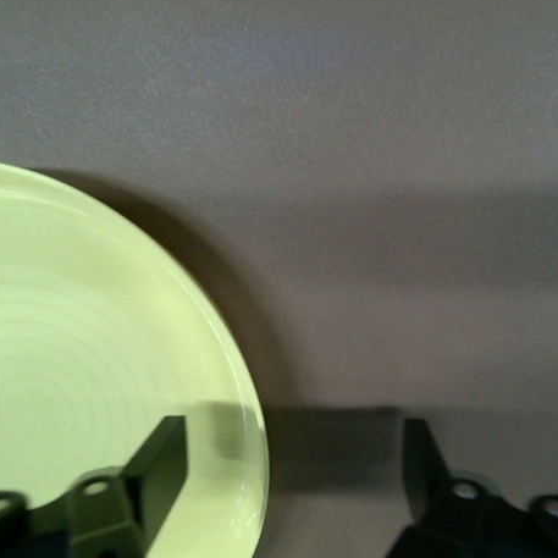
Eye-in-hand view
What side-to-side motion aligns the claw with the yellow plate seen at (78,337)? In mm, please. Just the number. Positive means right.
-75

